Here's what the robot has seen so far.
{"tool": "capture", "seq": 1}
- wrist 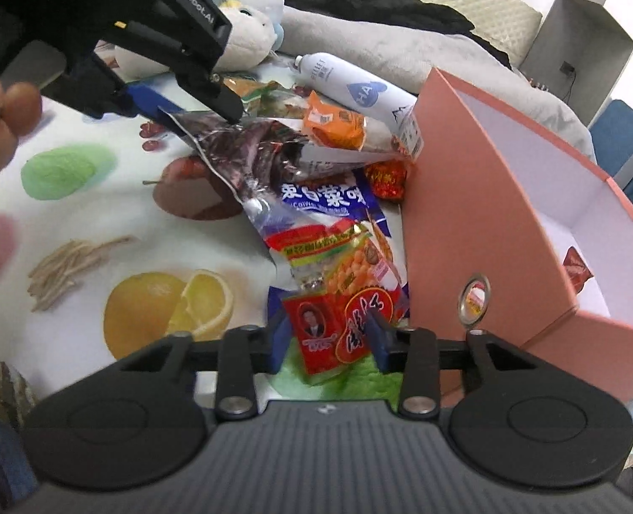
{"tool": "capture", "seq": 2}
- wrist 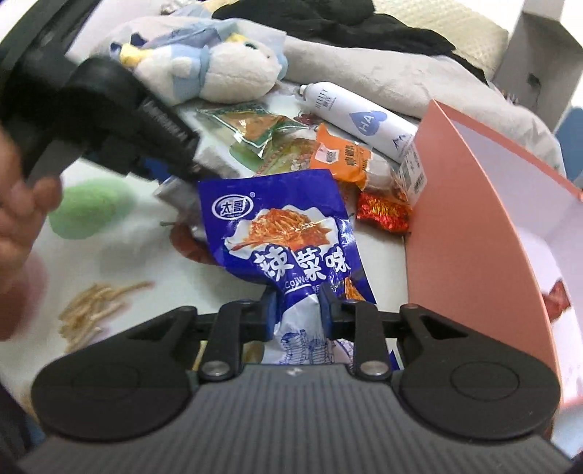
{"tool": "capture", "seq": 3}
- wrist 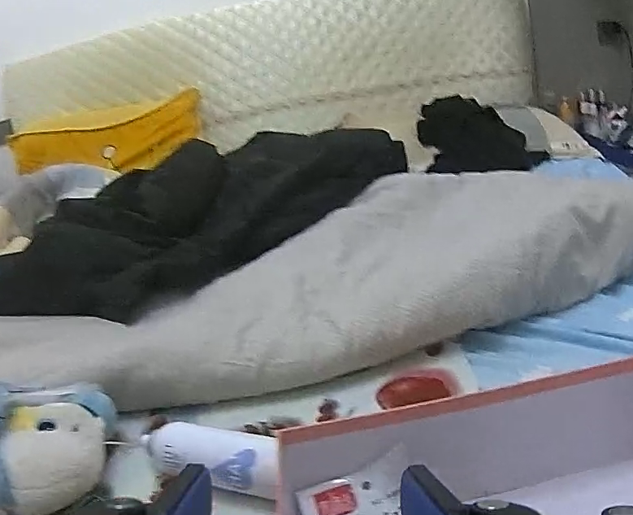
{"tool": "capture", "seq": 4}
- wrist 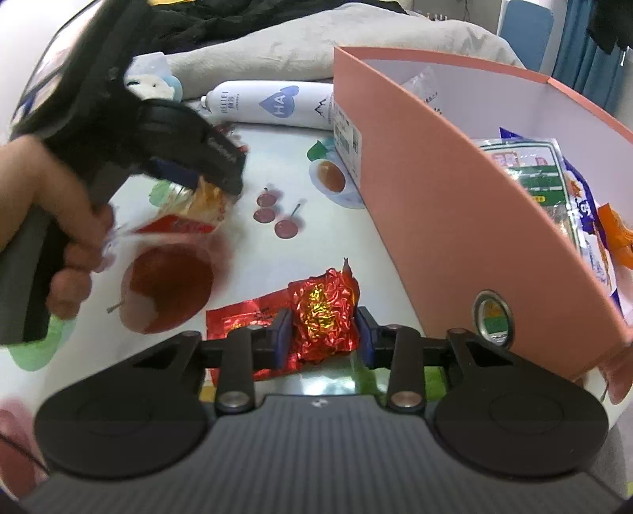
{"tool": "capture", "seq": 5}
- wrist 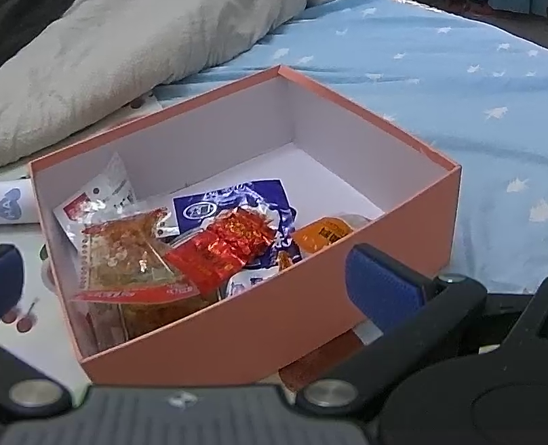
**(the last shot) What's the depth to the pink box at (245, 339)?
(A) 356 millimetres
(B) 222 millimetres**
A

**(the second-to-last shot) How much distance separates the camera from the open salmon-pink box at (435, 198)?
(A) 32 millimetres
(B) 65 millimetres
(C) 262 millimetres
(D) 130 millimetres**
D

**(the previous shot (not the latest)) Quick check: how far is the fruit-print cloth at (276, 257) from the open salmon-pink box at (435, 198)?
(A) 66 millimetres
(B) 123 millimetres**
B

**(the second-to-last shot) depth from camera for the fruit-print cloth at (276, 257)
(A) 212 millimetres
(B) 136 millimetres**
A

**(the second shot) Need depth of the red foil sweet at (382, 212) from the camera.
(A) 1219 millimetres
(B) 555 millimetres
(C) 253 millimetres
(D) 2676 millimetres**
C

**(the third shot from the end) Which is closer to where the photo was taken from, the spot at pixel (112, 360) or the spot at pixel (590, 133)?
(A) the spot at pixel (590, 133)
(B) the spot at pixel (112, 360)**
B

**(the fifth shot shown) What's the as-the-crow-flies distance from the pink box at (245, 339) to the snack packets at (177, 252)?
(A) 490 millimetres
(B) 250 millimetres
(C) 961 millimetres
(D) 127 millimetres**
D

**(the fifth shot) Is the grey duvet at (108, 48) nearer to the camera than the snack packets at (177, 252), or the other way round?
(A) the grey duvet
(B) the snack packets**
B

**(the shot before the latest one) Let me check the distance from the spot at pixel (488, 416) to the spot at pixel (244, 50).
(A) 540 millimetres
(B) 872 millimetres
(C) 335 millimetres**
A

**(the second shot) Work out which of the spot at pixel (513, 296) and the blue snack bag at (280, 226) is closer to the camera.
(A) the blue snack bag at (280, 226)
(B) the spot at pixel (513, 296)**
B

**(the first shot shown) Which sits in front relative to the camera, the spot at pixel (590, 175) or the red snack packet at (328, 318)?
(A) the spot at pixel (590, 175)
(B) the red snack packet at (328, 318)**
B

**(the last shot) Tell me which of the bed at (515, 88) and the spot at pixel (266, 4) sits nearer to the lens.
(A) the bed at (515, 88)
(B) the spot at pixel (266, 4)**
A

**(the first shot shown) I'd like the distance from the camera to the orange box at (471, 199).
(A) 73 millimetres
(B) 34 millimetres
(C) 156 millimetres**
C

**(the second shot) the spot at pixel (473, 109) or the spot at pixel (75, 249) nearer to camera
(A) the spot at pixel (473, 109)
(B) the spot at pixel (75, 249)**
B

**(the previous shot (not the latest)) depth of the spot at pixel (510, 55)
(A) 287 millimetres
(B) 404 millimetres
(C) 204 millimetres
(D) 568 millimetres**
D

